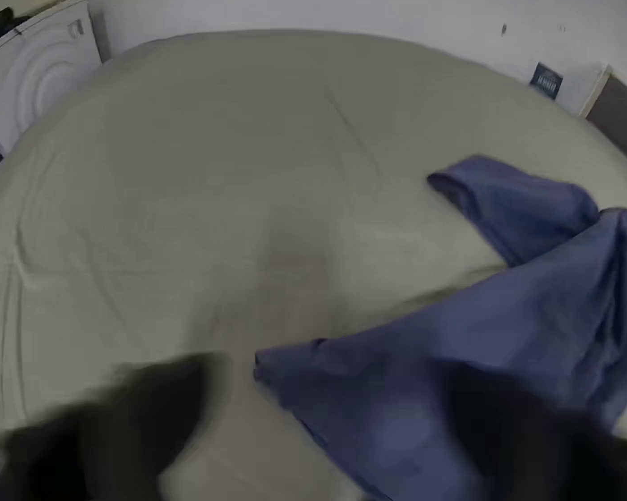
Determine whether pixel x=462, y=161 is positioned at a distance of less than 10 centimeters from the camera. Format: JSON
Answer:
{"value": false}
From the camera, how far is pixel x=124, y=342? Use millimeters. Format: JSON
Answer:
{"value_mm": 118}
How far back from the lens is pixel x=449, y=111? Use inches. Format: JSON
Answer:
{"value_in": 11.1}
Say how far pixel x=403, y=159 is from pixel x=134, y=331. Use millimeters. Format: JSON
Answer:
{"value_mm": 239}
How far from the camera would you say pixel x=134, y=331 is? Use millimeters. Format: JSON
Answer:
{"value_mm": 122}
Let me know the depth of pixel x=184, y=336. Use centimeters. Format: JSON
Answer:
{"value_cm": 12.3}
